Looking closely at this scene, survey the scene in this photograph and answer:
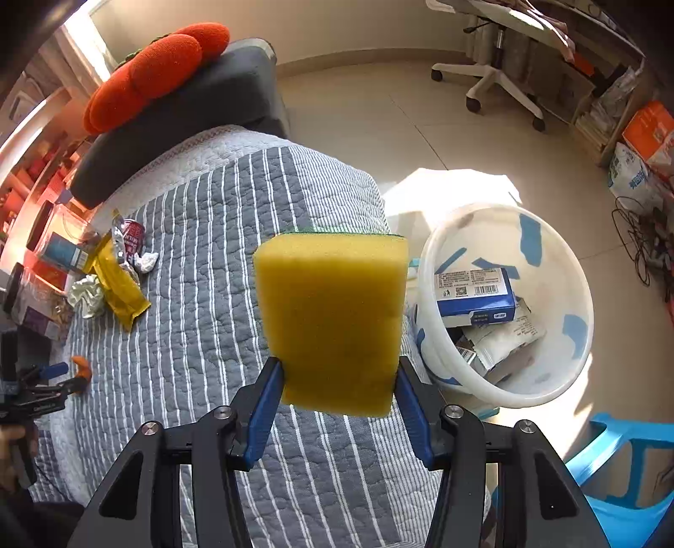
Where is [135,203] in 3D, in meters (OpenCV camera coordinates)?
(-0.360, -0.163, 0.335)

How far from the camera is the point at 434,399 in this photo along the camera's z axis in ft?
0.28

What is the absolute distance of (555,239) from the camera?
0.630ft

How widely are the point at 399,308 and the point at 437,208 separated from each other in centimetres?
57.3

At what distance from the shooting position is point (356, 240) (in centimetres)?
10.1

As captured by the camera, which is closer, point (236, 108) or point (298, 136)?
point (236, 108)

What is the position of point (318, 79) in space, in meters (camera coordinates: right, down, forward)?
(-0.098, -1.051, 0.936)

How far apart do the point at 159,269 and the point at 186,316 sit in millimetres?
97

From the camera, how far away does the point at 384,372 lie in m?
0.11

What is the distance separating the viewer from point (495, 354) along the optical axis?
0.716 ft

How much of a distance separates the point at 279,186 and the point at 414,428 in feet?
0.97

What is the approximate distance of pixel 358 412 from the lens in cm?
11.9

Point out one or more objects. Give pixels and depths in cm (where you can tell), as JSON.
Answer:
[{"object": "round white bucket", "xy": [560, 249]}, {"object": "blue-and-white carton", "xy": [476, 295], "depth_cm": 23.5}]

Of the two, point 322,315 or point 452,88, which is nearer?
point 322,315

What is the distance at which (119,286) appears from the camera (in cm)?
23.6

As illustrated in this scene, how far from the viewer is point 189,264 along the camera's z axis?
0.27 metres

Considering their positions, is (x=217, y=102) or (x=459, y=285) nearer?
(x=459, y=285)

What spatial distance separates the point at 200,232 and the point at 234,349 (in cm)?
16.2
